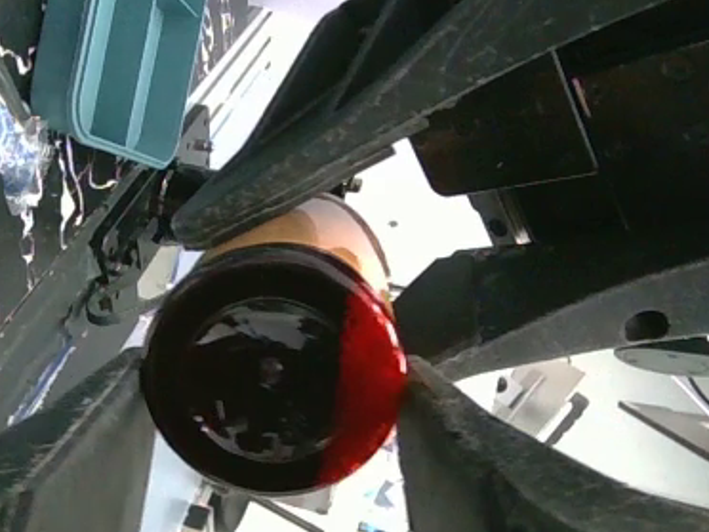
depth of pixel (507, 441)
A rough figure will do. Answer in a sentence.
The camera is 4 inches from pixel (507, 441).

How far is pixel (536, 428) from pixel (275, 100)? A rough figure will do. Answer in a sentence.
The distance is about 30 inches.

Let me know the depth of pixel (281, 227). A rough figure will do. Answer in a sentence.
I'd estimate 6 inches.

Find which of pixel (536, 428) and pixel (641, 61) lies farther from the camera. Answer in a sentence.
Pixel (536, 428) is the farther one.

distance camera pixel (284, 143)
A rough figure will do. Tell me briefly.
Close to 6 inches.

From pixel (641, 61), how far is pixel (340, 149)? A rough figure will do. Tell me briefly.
Looks like 3 inches.

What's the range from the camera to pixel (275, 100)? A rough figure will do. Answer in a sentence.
It's roughly 7 inches from the lens.

